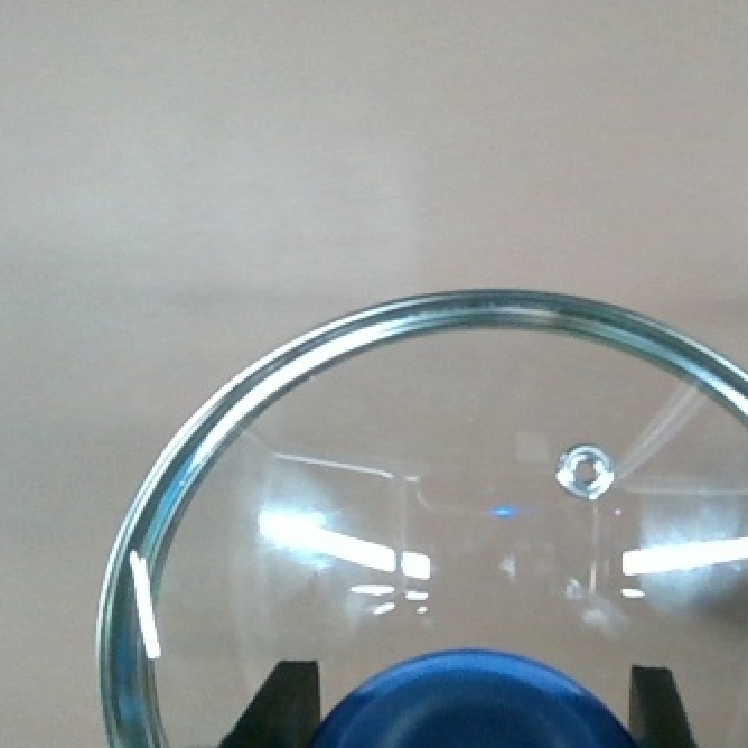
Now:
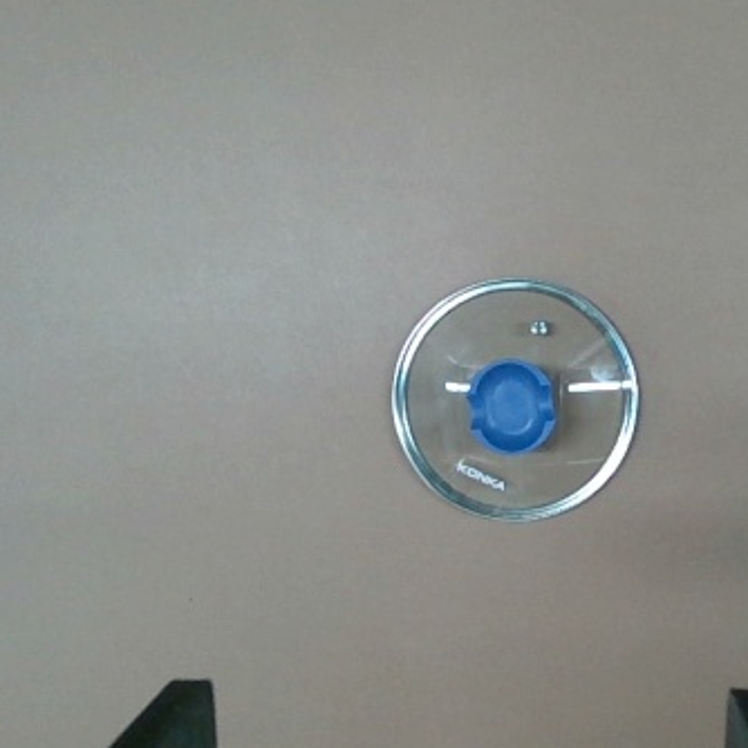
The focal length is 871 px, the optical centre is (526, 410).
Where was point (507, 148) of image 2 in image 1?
[198, 116]
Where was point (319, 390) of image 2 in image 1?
out of view
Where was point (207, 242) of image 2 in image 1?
out of view
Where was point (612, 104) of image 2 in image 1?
[353, 47]
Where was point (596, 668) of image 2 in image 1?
out of view
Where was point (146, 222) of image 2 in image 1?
out of view
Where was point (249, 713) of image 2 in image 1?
out of view
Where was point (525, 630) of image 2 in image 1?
out of view
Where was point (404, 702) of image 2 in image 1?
out of view
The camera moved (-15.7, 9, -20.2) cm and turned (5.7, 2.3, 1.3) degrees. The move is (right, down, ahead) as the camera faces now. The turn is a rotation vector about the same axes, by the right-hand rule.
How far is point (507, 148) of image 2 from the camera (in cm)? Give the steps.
Match in image 1: (198, 116)
Lens distortion: small
Without the rotation = (198, 116) rotated by (-5.7, -2.3, -1.3) degrees = (162, 214)
Disparity in x = 162 − 507 = -345 px
Pixels from centre = 162 − 526 = -364 px
Depth = (focal length × move right − pixels from centre × move ahead) ÷ disparity = (871 × (-15.7) − (-364) × (-20.2)) ÷ (-345) = (-13674.7 − 7352.8) ÷ (-345) = -21027.5 ÷ (-345) = 60.9 cm
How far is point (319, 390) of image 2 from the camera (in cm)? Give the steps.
Match in image 1: out of view, so can't triangulate
Depth ≈ 62.4 cm
